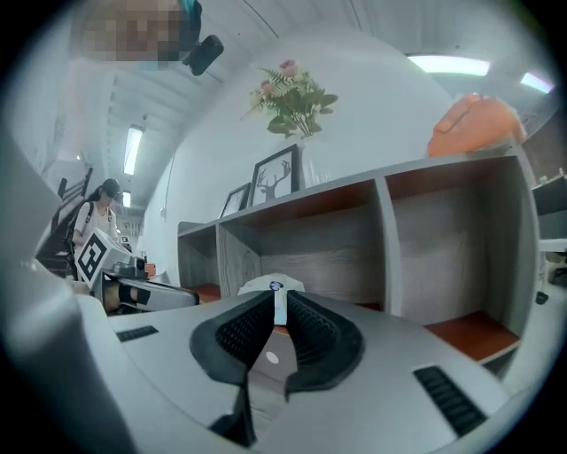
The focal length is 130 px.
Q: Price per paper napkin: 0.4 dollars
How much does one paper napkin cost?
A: One paper napkin costs 0.4 dollars.
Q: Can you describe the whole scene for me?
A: A black two-fingered gripper points toward a grey shelf unit with reddish-brown surfaces inside its compartments. Framed pictures, a vase of flowers and an orange item sit on top of the shelf. A person stands in the background at the left, near a cube with a black-and-white marker pattern, and ceiling lights shine overhead.
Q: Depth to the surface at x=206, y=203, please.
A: 0.593 meters.
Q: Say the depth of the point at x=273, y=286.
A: 0.227 meters.
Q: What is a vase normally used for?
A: A vase is normally used for holding and displaying flowers.
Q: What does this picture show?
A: It shows a wide, fisheye view from behind a black gripper facing a decorated shelf unit in a white-walled room.
